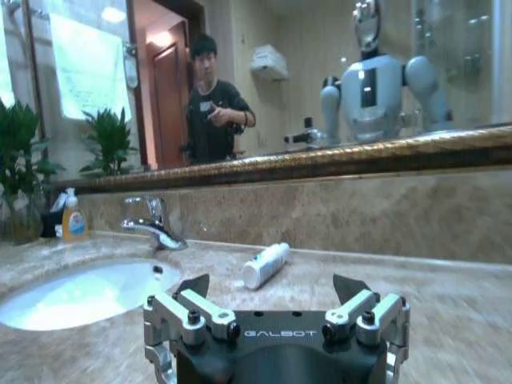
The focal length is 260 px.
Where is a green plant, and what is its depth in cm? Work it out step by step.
Location: (107, 143)
Endpoints: (85, 140), (129, 142)
Span in the image = sqrt((129 - 85)^2 + (142 - 140)^2) = 44 px
Physical span: about 22.1 cm
Depth = focal length * physical span / span in the image = 260 * 22.1 / 44 = 130.6 cm
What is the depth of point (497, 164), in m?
0.435
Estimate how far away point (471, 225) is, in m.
0.458
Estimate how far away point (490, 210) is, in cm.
44.4
